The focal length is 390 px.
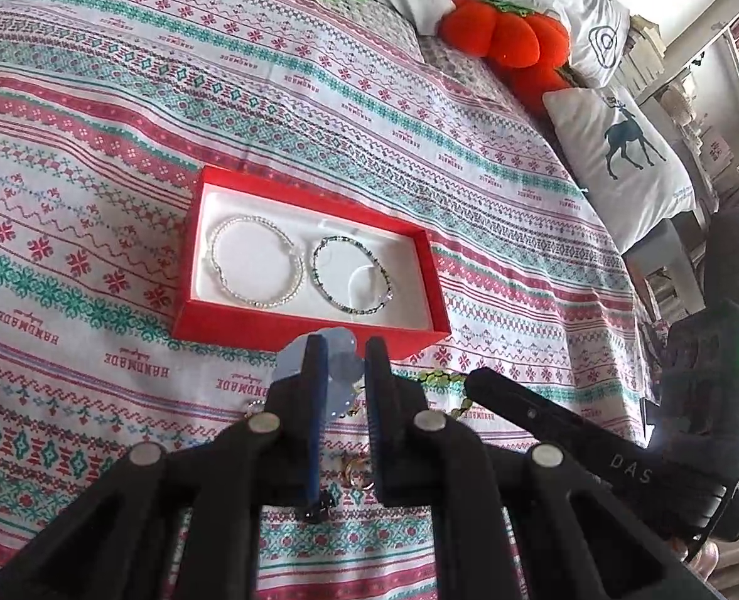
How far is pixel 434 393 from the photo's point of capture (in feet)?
0.987

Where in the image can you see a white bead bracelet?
[255,260]

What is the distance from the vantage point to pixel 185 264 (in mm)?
193

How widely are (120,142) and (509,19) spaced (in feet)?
2.610

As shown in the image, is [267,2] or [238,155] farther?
[267,2]

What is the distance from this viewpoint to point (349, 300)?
254 millimetres

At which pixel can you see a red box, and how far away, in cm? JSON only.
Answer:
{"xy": [242, 324], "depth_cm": 19.6}

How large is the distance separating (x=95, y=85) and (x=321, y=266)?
0.227 metres

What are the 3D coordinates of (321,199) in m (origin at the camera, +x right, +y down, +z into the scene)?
(-0.032, -0.067, 0.251)

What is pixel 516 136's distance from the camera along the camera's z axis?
497 mm

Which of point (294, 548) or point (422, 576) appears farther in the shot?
point (422, 576)

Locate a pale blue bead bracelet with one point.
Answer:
(339,368)

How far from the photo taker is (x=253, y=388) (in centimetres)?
22.6

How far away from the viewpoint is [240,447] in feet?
0.235

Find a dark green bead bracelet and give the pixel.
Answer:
[353,275]

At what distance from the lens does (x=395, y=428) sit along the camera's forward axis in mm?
81

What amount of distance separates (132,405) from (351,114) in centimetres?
34.3

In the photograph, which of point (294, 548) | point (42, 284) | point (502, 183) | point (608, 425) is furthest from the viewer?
point (502, 183)

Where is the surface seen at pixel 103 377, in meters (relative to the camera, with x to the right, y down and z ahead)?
(-0.144, 0.048, 0.174)

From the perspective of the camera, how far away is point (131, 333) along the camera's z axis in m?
0.189

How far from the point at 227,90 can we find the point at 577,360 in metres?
0.505
